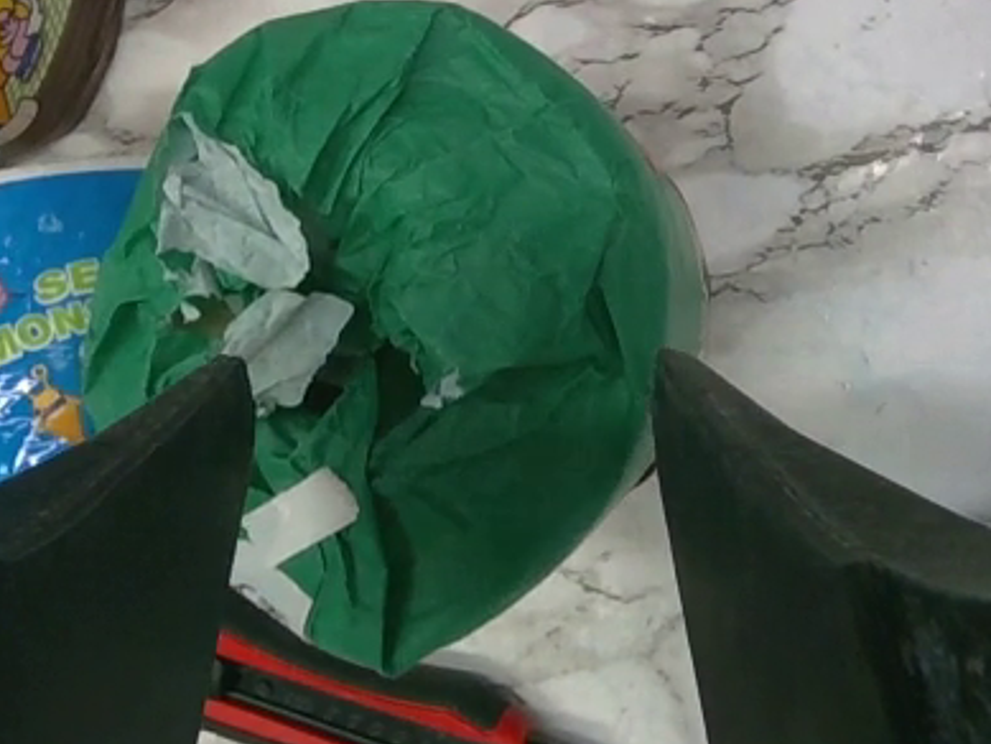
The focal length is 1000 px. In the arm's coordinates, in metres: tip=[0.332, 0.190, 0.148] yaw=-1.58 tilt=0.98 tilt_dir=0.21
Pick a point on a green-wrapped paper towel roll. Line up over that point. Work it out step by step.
Green-wrapped paper towel roll: pixel (388, 210)
Where the gripper would land: (447, 379)
Gap right in the image ~ -0.010 m
Gap up in the image ~ 0.026 m
Image right, in the arm's axes = (cos(yaw), sin(yaw)) = (cos(-1.58), sin(-1.58)) = (-0.009, -1.000)
Image up, in the arm's axes = (-sin(yaw), cos(yaw)) = (1.000, -0.009)
Move = gap right * image right + gap up * image up = -0.010 * (-0.009, -1.000) + 0.026 * (1.000, -0.009) = (0.026, 0.010) m
Target = tip + move = (0.332, 0.190) + (0.026, 0.010) = (0.358, 0.200) m
Length of the move = sqrt(0.026**2 + 0.010**2) = 0.028 m
Lined up before the move (within 0.02 m)? 0.028 >= 0.02, so no
